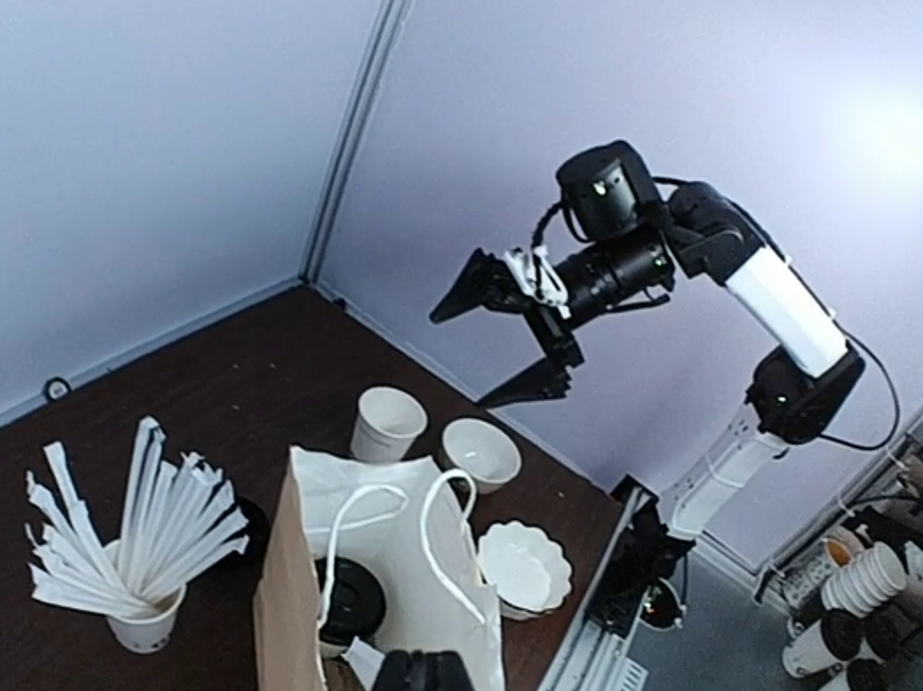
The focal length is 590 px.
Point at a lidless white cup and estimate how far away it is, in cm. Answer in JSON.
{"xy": [391, 422], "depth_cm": 74.7}
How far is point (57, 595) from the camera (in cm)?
34.5
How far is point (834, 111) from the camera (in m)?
0.600
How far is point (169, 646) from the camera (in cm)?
52.3
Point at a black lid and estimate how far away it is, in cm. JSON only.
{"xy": [841, 630], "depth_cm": 67.3}
